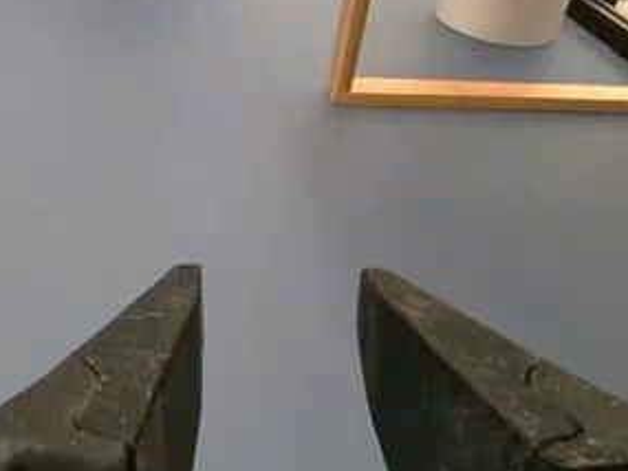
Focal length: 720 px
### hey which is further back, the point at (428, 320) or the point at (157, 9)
point at (157, 9)

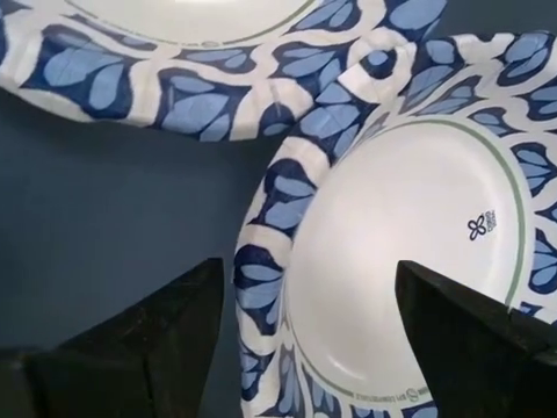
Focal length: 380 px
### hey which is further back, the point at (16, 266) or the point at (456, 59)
point at (16, 266)

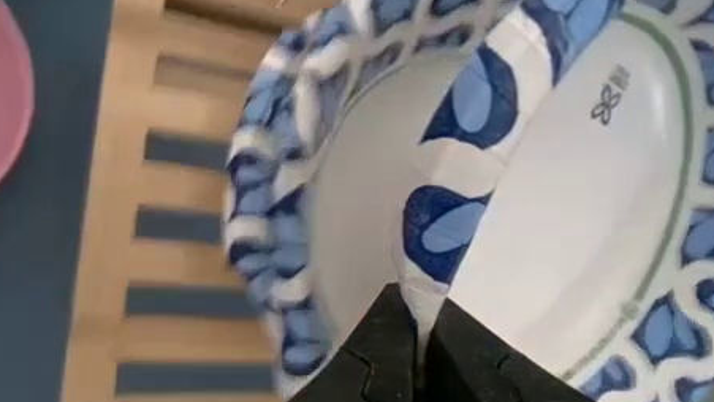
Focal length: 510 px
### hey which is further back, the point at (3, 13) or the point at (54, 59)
point at (54, 59)

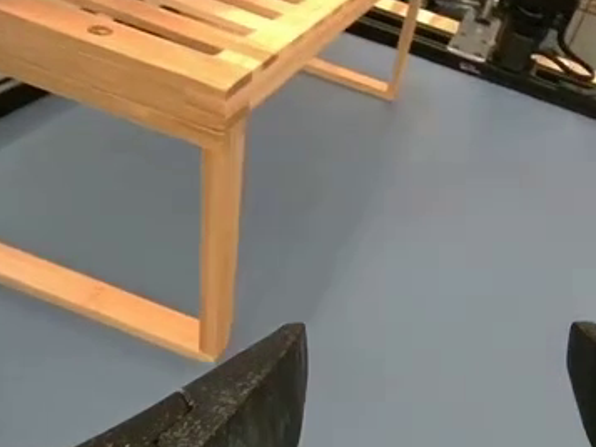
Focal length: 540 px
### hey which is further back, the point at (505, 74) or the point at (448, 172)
point at (505, 74)

